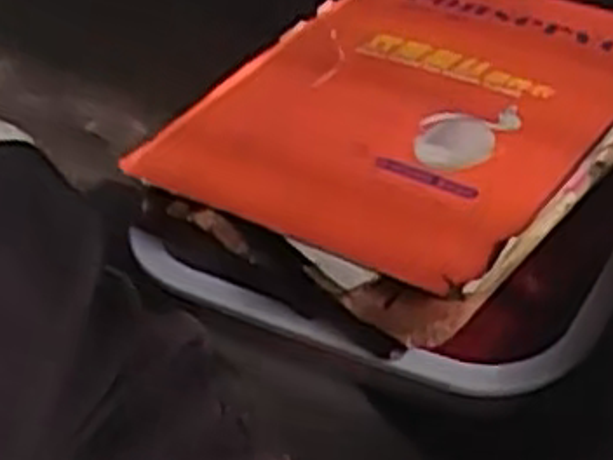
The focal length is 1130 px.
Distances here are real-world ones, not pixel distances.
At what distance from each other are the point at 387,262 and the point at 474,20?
25.9 centimetres

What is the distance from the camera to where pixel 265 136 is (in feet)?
2.240

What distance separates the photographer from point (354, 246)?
0.600m

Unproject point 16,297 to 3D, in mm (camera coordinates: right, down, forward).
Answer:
(-67, 16, 275)

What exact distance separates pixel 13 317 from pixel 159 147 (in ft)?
1.414

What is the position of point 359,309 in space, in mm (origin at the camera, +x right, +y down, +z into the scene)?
(28, 42, 591)

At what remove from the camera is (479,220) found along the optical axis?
601 mm

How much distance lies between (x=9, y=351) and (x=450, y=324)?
0.339 m

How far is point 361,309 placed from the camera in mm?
591

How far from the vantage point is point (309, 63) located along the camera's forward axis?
0.755 meters

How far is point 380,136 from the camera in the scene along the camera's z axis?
2.214ft

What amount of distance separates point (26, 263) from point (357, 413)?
422mm

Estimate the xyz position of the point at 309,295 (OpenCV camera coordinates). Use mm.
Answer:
(2, 35, 610)

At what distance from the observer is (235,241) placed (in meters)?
0.636

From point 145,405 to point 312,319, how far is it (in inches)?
11.76

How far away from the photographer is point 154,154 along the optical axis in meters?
0.694

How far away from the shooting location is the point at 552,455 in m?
0.646
